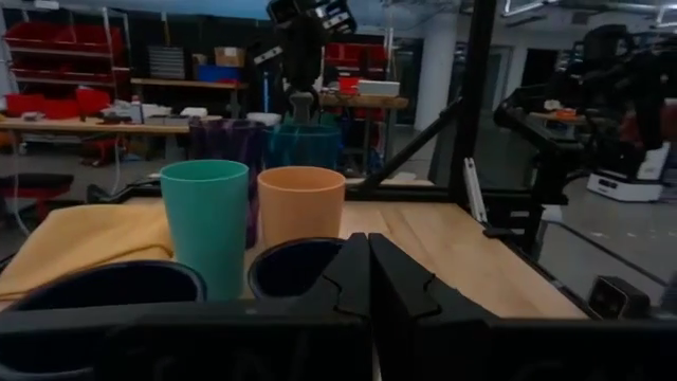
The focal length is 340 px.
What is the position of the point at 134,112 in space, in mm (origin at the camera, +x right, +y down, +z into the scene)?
(-1370, -541, 2262)

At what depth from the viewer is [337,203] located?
11.72 inches

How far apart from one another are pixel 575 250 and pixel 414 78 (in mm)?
3532

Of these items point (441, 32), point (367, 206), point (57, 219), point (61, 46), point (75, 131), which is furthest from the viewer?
point (441, 32)

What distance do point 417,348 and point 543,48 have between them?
647.6cm

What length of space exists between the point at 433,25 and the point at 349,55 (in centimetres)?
153.7

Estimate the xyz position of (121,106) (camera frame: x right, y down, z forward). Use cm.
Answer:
(-154.6, -61.7, 239.0)

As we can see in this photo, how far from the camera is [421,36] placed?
5.133 metres

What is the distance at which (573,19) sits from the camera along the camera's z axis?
5159mm

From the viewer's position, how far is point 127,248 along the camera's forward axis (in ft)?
1.427

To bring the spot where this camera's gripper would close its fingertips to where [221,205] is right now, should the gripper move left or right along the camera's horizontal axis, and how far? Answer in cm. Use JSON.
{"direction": "left", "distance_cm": 11.2}

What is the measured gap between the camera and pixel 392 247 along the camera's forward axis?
0.305 ft

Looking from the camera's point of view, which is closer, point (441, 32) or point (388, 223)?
point (388, 223)

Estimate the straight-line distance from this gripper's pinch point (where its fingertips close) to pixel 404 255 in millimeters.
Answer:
23

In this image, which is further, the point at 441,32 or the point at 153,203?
the point at 441,32

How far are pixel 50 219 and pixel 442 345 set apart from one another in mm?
610

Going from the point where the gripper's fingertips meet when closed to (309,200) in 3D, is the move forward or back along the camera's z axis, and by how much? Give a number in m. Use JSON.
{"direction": "forward", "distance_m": 0.169}

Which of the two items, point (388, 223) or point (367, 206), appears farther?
point (367, 206)

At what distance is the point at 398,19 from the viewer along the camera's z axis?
506.0 centimetres

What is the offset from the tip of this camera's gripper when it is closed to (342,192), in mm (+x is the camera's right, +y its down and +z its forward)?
(-9, -21, 192)

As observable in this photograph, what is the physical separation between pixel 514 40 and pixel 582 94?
543.7 cm

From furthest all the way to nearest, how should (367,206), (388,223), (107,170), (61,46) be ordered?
(61,46) → (107,170) → (367,206) → (388,223)

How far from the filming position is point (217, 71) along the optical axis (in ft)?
14.613

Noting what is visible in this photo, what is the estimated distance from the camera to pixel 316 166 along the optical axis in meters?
0.384

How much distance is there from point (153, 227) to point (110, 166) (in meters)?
4.019

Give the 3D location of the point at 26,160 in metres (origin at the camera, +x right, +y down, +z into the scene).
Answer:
(-3.494, -0.375, 3.776)

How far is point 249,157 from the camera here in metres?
0.396
